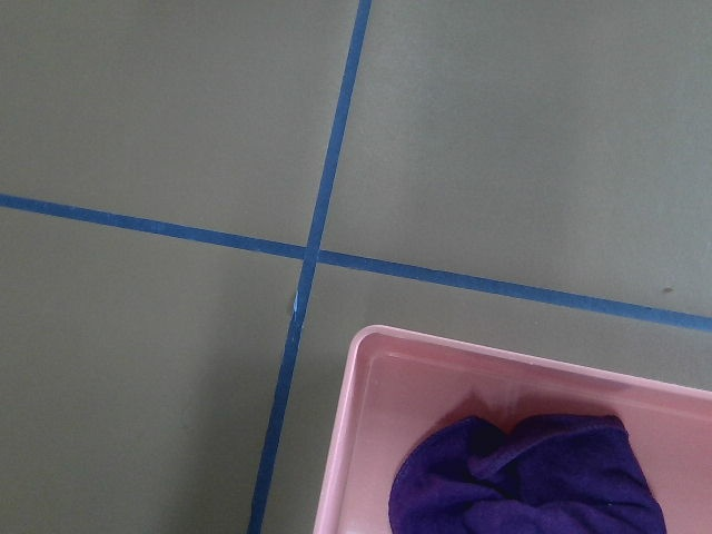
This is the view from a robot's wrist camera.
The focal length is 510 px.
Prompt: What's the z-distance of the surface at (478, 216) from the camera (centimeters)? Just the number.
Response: 39.1

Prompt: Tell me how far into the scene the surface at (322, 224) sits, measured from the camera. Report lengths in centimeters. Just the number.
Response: 39.4

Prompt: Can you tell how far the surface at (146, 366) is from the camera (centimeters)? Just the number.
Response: 37.6

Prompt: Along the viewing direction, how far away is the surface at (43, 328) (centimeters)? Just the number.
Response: 38.4

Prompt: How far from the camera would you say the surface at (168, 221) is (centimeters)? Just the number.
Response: 39.8

